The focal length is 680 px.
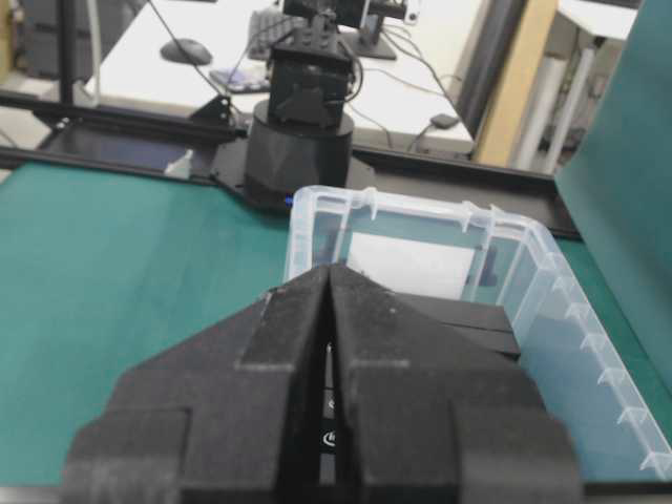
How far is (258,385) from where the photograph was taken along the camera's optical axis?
7.8 cm

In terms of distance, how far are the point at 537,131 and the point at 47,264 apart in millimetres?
2577

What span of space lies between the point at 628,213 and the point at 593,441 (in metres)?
0.46

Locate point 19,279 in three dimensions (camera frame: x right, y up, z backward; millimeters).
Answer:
(-274, -17, -599)

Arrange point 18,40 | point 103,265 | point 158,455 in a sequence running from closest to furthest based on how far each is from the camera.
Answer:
point 158,455 < point 103,265 < point 18,40

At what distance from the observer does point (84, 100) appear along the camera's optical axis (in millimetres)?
955

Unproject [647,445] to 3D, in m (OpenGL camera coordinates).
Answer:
(0.153, -0.090, -0.332)

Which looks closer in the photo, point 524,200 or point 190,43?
point 524,200

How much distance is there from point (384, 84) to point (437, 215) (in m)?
0.96

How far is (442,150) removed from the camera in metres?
1.20

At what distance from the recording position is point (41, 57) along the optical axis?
3.27 m

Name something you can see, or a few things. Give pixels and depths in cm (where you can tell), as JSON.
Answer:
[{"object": "mouse", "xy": [186, 49]}, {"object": "case", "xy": [588, 348], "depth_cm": 38.6}]

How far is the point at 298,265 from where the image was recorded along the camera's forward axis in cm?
41.2

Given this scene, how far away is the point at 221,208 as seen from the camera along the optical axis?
2.534 feet

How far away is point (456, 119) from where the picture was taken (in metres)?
1.26

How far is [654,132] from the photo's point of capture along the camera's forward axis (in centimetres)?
71.8

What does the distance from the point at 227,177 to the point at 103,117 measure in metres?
0.24

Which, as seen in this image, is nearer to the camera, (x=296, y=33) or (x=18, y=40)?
(x=296, y=33)
